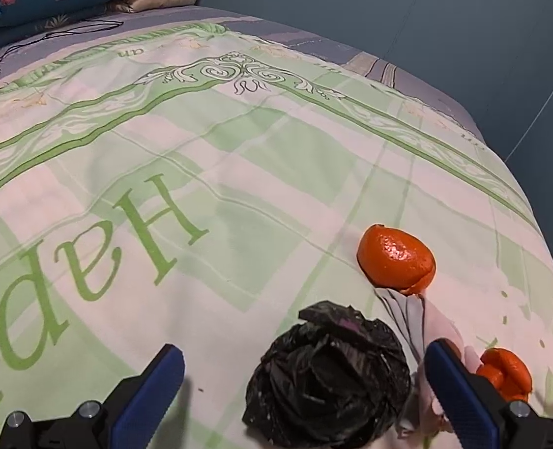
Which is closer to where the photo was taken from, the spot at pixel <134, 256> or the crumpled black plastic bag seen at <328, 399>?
crumpled black plastic bag seen at <328, 399>
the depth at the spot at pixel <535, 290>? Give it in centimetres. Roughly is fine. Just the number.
24
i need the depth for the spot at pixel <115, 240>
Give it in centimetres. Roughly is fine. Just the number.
18
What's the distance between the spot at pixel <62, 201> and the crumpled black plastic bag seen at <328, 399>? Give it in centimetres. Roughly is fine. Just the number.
22
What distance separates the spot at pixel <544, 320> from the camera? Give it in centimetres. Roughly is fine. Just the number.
20
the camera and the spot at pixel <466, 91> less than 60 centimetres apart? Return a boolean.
False
